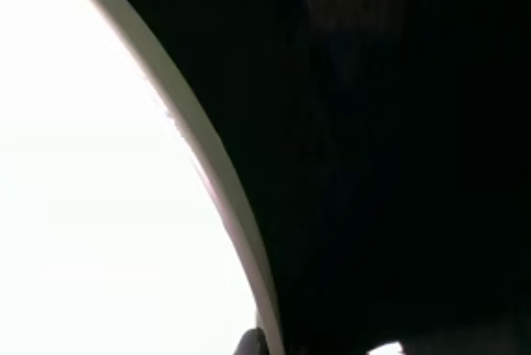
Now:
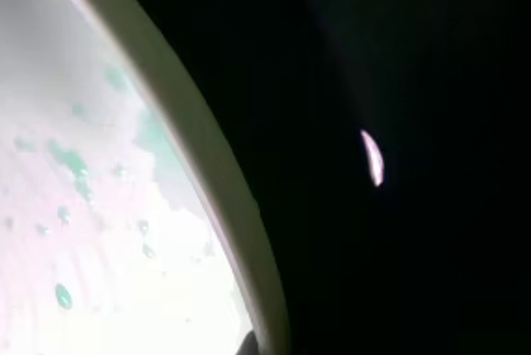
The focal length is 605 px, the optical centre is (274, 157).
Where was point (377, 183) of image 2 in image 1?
moved
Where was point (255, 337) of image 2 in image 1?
on the gripper
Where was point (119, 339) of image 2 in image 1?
out of view
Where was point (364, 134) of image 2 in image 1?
moved
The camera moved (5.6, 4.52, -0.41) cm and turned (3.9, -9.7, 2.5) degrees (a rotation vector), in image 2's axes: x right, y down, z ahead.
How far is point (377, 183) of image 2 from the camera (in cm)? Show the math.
Same point in image 1: it moved, so can't triangulate
Estimated depth ≈ 8.6 cm
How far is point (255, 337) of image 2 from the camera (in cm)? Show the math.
Same point in image 1: it moves with the camera, so can't triangulate
Estimated depth ≈ 8.9 cm
